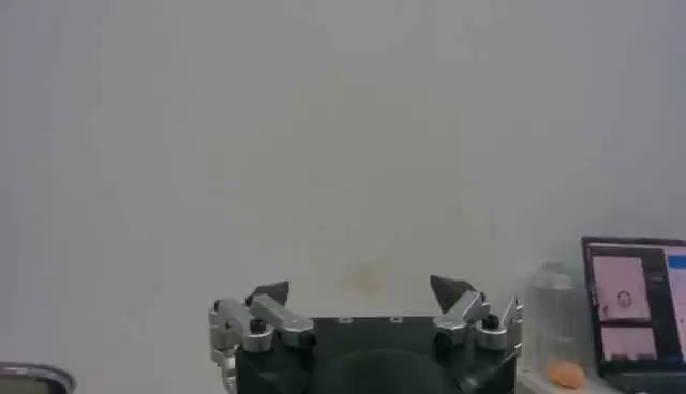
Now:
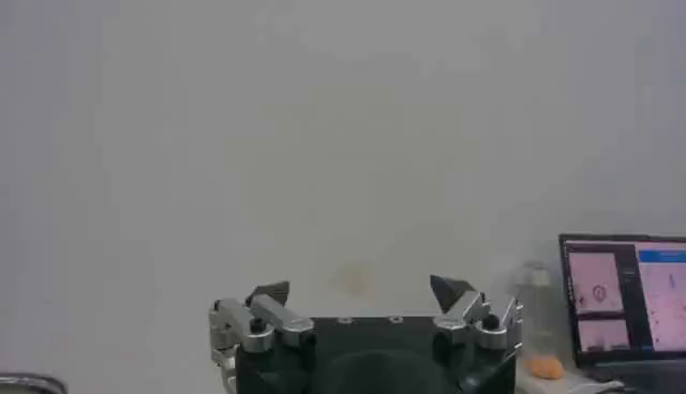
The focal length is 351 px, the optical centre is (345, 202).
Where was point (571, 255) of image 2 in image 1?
[595, 258]
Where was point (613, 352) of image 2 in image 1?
[639, 362]
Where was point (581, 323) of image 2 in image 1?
[604, 330]
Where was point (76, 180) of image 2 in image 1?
[90, 173]
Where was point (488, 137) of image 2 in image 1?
[508, 135]
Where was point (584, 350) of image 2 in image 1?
[607, 359]
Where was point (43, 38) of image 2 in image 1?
[60, 31]
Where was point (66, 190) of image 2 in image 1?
[81, 183]
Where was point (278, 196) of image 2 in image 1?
[291, 192]
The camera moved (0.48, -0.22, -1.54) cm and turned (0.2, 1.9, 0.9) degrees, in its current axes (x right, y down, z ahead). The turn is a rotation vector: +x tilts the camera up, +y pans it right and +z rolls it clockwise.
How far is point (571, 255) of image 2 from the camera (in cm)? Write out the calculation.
Match in image 1: (595, 258)
Lens distortion: small
Without the rotation = (595, 258) rotated by (-0.2, -1.9, -0.9) degrees = (579, 254)
Disparity in x = 579 − 571 = 8 px, too small to triangulate
Depth ≈ 67.3 cm
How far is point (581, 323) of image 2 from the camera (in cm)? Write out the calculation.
Match in image 1: (604, 330)
Lens distortion: small
Without the rotation = (604, 330) rotated by (-0.2, -1.9, -0.9) degrees = (589, 324)
Disparity in x = 589 − 581 = 8 px, too small to triangulate
Depth ≈ 64.3 cm
